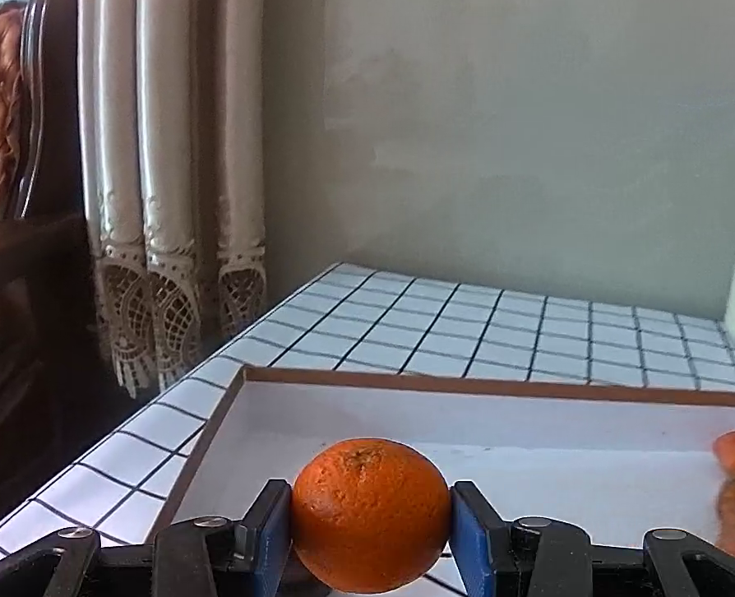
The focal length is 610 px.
Looking at this photo, what's the depth of the orange apiece seen at (371, 514)? Measure in cm. Number only.

12.6

The orange apiece seen at (371, 514) from point (187, 443), distance? Measure in cm. Number only.

26.0

Work out how far point (612, 360) is from the camera's viewpoint. Measure in cm. Number only.

48.4

Can you tell if point (147, 253) is closer to the camera than point (493, 340)? Reply YES or NO.

NO.

